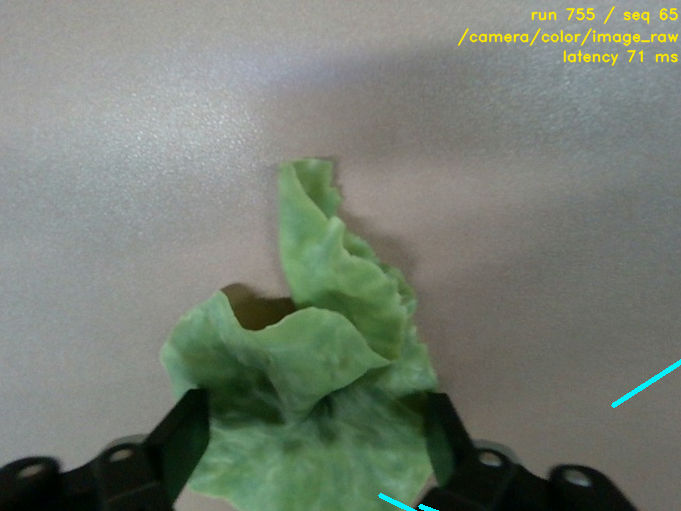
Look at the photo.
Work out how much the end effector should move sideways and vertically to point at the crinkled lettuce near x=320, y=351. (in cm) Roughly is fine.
Right by 0 centimeters, then up by 4 centimeters.

